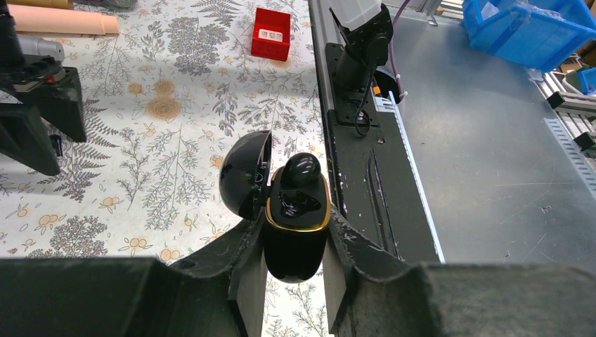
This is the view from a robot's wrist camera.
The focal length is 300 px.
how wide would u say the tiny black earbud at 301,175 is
0.6 inches
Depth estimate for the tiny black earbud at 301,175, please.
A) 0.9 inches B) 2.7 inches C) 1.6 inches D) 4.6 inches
D
